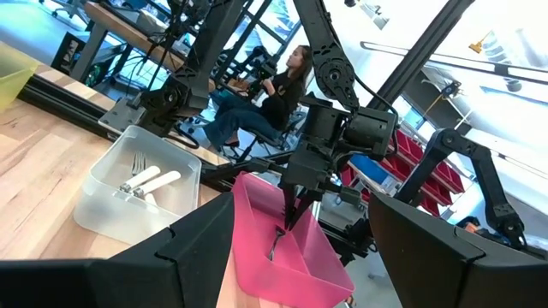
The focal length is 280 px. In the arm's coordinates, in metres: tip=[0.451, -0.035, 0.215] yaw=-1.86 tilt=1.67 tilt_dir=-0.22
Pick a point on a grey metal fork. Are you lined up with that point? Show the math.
Grey metal fork: pixel (139, 158)
Spot straight below the gripper: below the image
Error right in the image ≈ -0.155 m
Error up in the image ≈ 0.331 m
Image right, in the arm's axes = (cos(yaw), sin(yaw)) = (cos(-1.86), sin(-1.86)) = (-0.285, -0.958)
Image up, in the arm's axes = (-sin(yaw), cos(yaw)) = (0.958, -0.285)
Move = error right · image right + error up · image up = -0.155 · (-0.285, -0.958) + 0.331 · (0.958, -0.285) = (0.361, 0.054) m
Goal = tip + move = (0.451, -0.035) + (0.361, 0.054) = (0.812, 0.019) m
Length of the move = √(0.361² + 0.054²) = 0.365 m
Lined up (within 0.02 m)? 0.365 ≥ 0.02, so no
